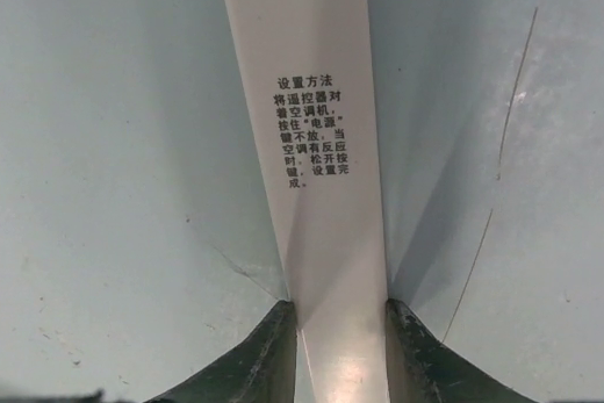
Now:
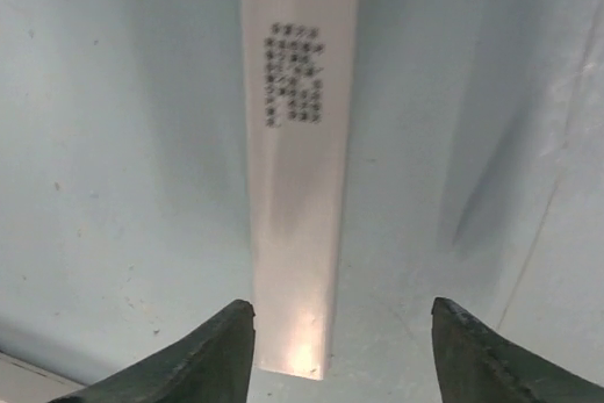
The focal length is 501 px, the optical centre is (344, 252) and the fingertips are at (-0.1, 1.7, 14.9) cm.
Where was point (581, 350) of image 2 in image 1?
[521, 378]
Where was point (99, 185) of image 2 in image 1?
out of view
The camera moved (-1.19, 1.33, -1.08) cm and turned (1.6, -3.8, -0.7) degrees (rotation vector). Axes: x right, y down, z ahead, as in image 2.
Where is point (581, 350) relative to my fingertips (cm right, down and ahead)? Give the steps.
In image 1: (521, 378)
Lens distortion: small
Corrected for the turn = (521, 378) rotated by (-1.6, 3.8, 0.7) degrees = (559, 399)
Parallax in y = 399 − 350 = 49 px
Pixels from centre = 399 − 252 = 147 px
Depth = (focal length × move down − pixels from centre × move ahead) / parallax = (501 × 1.33 − 147 × (-1.08)) / 49 = (666.33 − (-158.76)) / 49 = 825.09 / 49 = 16.8 cm
Right of the camera = (x − centre x) × depth / focal length = (581 − 344) × 16.8 / 501 = 7.9 cm
Down from the camera = (y − centre y) × depth / focal length = (350 − 252) × 16.8 / 501 = 3.3 cm
Offset = (right, down, depth) − fingertips = (7.9, 3.3, 16.8) − (-0.1, 1.7, 14.9) = (8.0, 1.6, 1.9) cm
Is that point where the fingertips would close? no
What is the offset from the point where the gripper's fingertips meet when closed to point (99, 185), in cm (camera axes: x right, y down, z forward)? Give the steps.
In image 1: out of view, so can't triangulate
Estimated depth ≈ 16.4 cm
Right of the camera = (x − centre x) × depth / focal length = (99 − 344) × 16.4 / 501 = -8.0 cm
Down from the camera = (y − centre y) × depth / focal length = (185 − 252) × 16.4 / 501 = -2.2 cm
Offset = (right, down, depth) − fingertips = (-8.0, -2.2, 16.4) − (-0.1, 1.7, 14.9) = (-7.9, -3.9, 1.5) cm
Is that point where the fingertips would close? no
